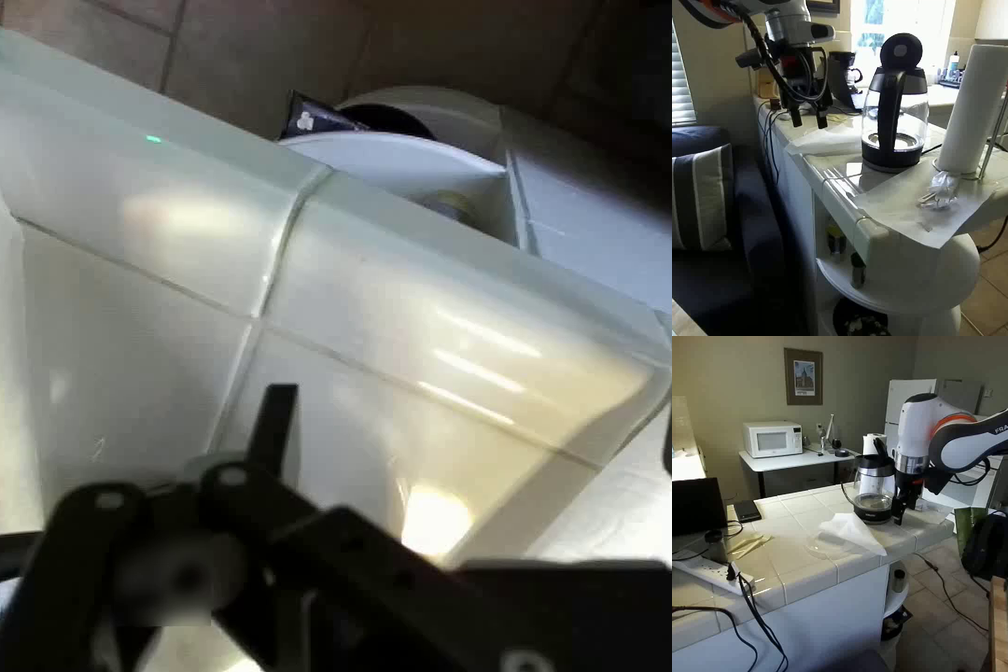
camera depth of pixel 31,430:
31.8 cm.
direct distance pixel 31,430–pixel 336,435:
14.2 cm.
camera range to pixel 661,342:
26.5 cm.
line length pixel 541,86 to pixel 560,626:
113.3 cm.
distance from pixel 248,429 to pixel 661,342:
17.4 cm.
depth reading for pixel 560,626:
8.4 cm.
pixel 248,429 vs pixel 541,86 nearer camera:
Pixel 248,429.
